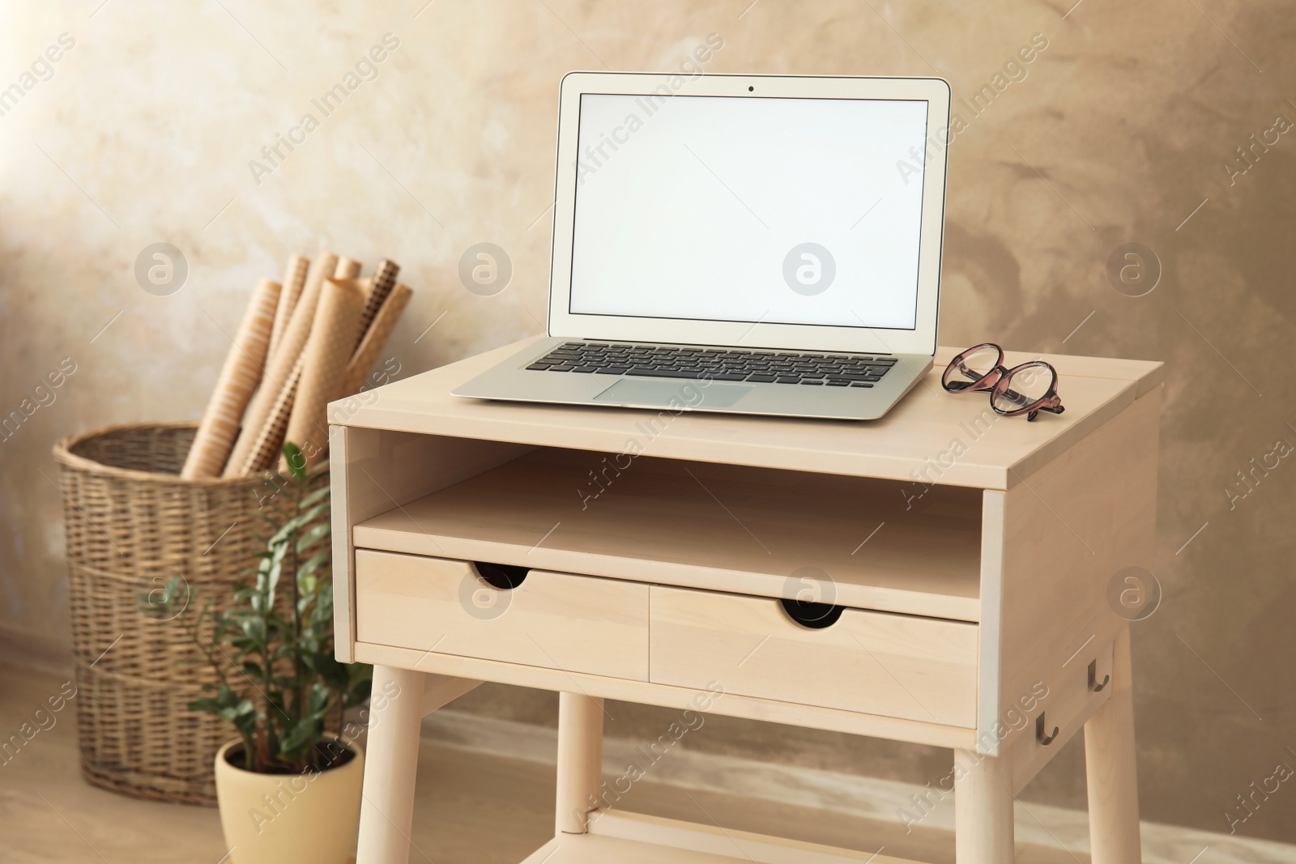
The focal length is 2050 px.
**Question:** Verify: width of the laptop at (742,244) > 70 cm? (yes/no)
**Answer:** No

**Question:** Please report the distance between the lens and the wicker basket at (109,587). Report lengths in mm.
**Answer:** That's 2282 mm.

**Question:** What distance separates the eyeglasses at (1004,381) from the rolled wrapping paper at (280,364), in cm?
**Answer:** Just about 106.9 cm.

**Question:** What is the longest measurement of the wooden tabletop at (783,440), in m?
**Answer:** That's around 0.574 m.

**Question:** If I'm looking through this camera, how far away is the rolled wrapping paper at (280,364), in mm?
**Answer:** Close to 2326 mm.

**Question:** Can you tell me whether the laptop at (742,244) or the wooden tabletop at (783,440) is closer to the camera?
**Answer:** It's the wooden tabletop.

